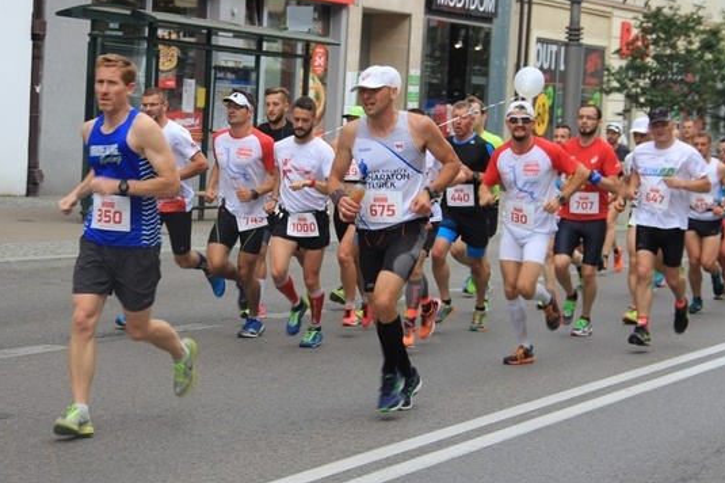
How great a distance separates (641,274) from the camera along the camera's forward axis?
1087 centimetres

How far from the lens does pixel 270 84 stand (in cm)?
2396

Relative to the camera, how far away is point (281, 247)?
10.4 metres

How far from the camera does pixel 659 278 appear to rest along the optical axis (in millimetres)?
15909

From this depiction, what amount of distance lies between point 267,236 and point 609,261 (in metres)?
8.80

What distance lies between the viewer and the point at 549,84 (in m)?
33.5

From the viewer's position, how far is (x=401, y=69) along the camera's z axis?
28.9m

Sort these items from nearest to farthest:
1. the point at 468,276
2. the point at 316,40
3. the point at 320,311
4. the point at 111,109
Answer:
1. the point at 111,109
2. the point at 320,311
3. the point at 468,276
4. the point at 316,40

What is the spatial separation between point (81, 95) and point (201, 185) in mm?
2775

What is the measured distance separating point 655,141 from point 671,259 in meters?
0.96

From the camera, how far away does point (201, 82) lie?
65.3 ft

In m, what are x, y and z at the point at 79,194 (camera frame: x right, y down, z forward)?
(-1.44, -0.24, 7.15)

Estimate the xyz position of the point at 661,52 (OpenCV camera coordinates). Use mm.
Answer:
(5880, -3711, 27503)

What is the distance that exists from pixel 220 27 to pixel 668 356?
10.1m

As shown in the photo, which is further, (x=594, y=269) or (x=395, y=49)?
(x=395, y=49)

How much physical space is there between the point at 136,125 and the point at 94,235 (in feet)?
1.98

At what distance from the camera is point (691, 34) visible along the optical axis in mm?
27163

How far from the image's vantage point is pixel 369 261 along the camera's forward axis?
26.5 ft

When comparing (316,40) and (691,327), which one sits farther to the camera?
(316,40)

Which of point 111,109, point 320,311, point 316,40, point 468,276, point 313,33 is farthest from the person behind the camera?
point 313,33

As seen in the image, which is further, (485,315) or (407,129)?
(485,315)

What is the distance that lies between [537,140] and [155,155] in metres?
3.89

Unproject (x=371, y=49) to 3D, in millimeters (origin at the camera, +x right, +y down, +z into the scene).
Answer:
(197, -3987, 29215)
